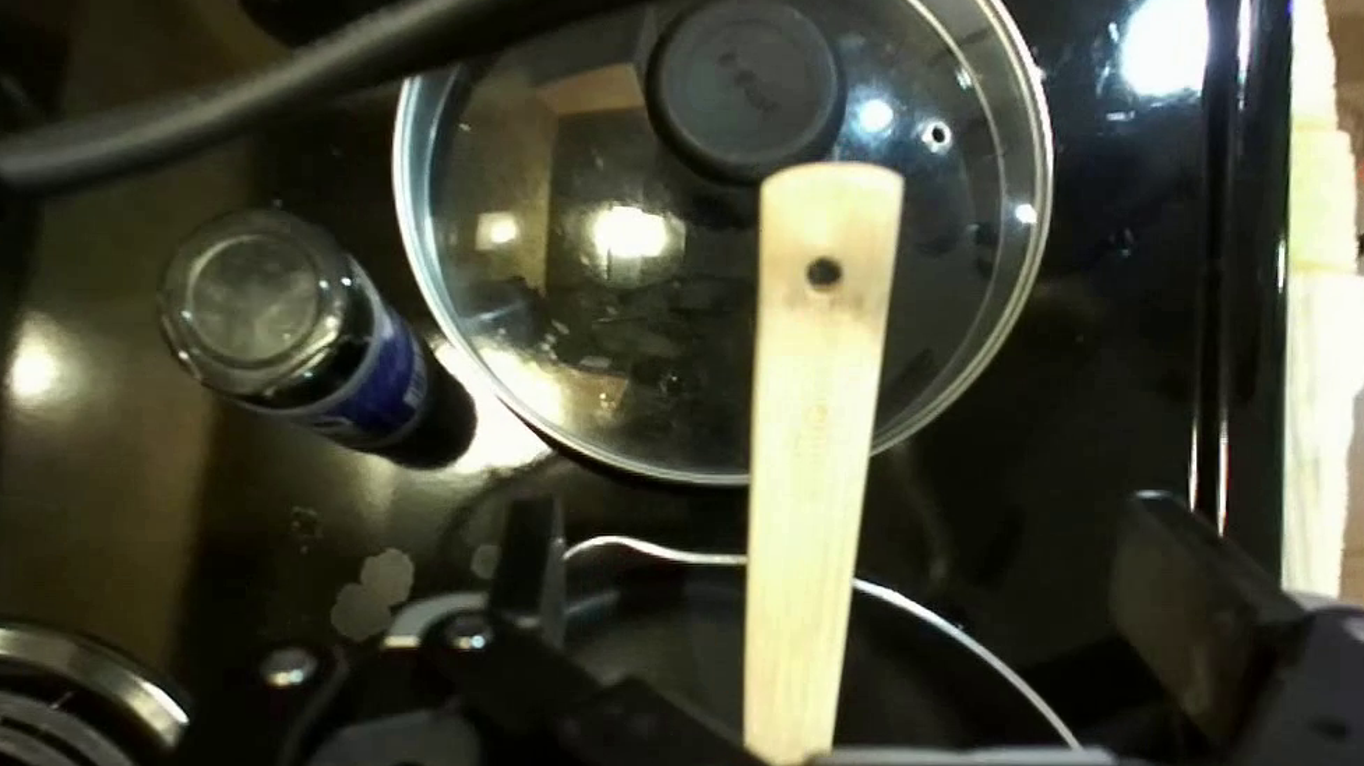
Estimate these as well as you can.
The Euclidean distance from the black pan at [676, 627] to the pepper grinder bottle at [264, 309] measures 16.6cm.
